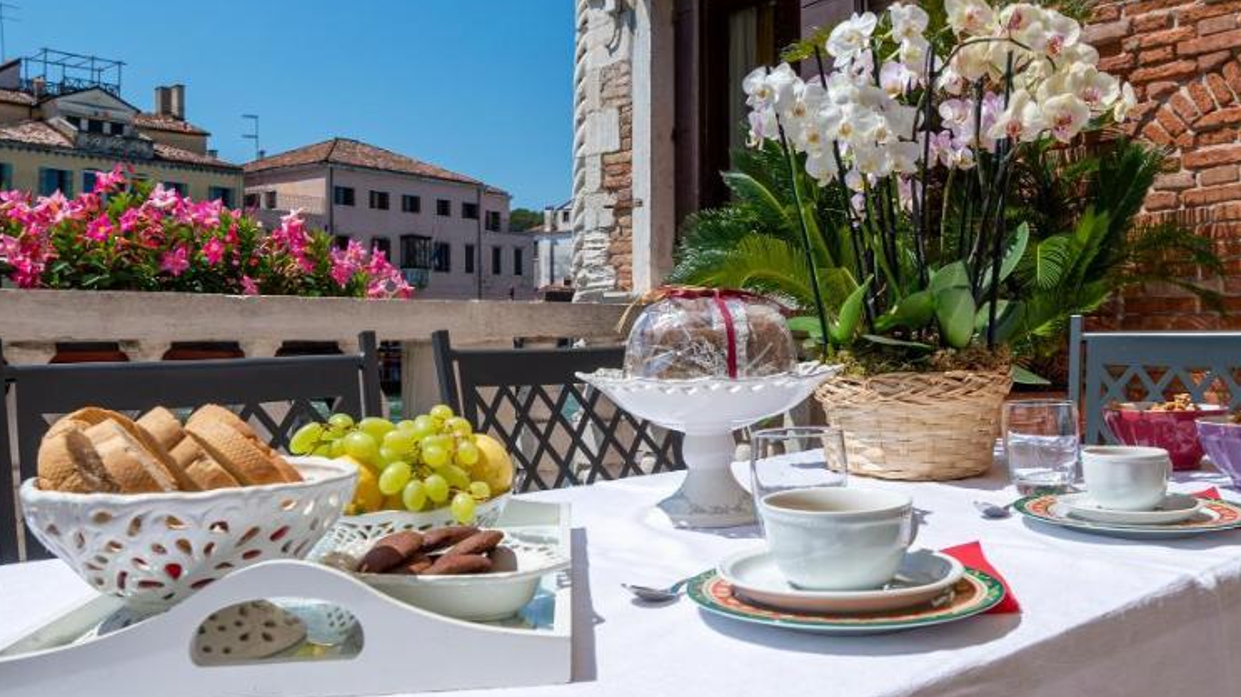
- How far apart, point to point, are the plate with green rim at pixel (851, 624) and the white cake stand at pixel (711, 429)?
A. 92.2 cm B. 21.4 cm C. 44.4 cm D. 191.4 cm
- C.
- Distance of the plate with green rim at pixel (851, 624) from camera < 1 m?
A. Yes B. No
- A.
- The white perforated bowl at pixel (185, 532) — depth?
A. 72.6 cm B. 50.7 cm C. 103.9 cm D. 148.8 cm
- A.
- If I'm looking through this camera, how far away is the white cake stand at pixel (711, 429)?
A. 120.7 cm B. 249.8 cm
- A.
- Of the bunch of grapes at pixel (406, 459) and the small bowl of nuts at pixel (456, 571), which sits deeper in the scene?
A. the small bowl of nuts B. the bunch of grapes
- B.
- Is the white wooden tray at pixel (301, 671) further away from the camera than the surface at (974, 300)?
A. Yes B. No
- B.
